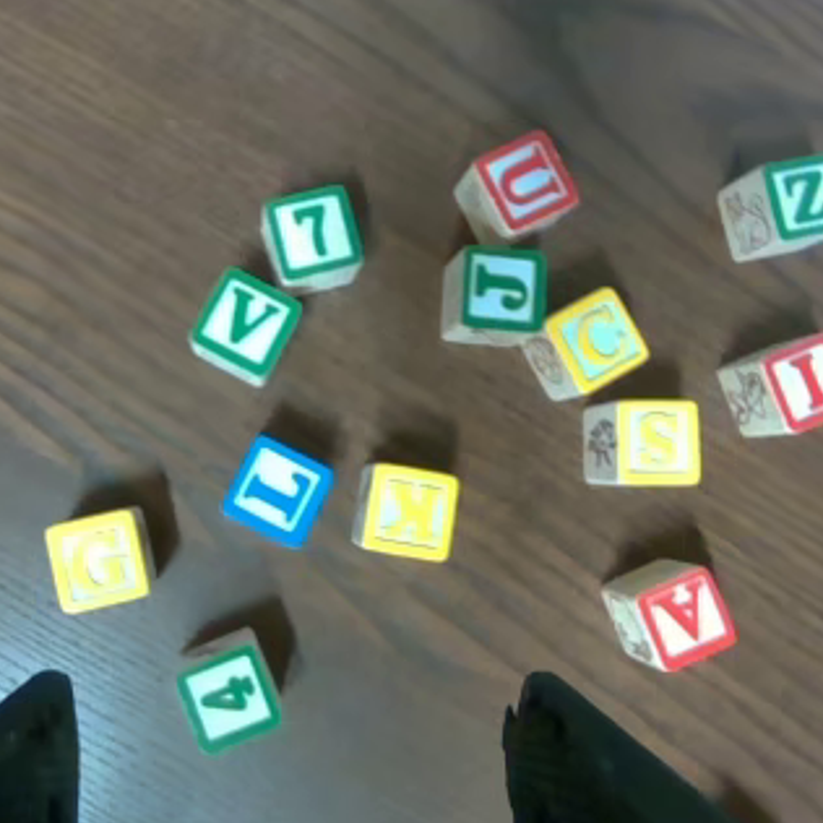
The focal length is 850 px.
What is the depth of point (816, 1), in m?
0.346
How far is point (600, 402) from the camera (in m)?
0.330
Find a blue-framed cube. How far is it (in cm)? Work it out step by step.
Position in the image: (285, 483)
Opposite edges: (238, 472), (320, 512)
Apparent size = √((320 − 238)² + (512 − 472)²) = 91 px
True size ≈ 3.1 cm
Distance = focal length × true size / apparent size = 850 × 3.1 / 91 = 29.0 cm
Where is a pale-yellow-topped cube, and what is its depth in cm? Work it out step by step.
Position in the image: (100, 543)
Opposite edges: (52, 572), (148, 549)
Apparent size = √((148 − 52)² + (572 − 549)²) = 99 px
True size ≈ 3.3 cm
Distance = focal length × true size / apparent size = 850 × 3.3 / 99 = 28.3 cm
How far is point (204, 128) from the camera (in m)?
0.328
